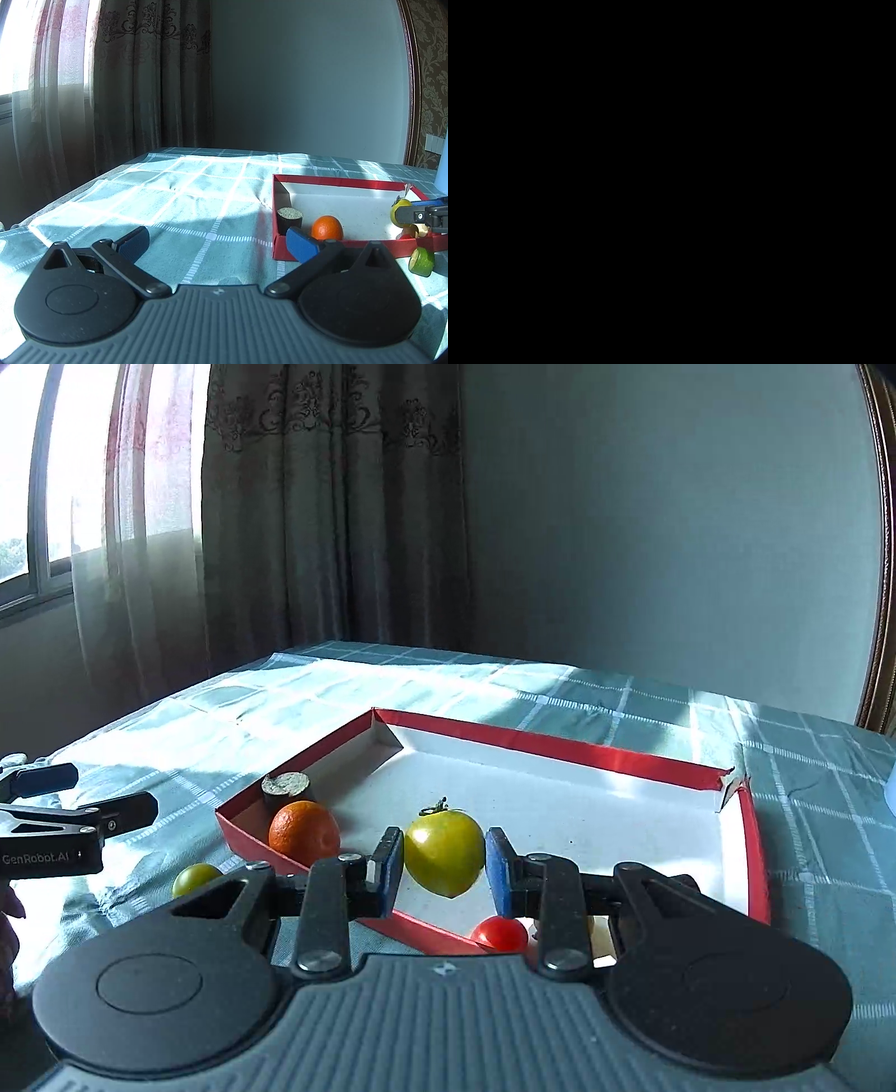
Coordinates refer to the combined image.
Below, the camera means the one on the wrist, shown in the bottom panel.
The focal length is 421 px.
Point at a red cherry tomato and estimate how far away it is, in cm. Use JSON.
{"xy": [500, 932], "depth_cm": 16.8}
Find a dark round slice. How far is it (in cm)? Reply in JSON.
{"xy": [287, 789], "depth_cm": 27.3}
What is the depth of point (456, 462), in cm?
117.3
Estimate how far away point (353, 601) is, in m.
1.084
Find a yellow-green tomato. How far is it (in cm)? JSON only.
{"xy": [444, 853], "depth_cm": 12.7}
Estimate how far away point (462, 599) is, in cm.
135.9
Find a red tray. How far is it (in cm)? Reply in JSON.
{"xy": [560, 749], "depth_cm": 32.0}
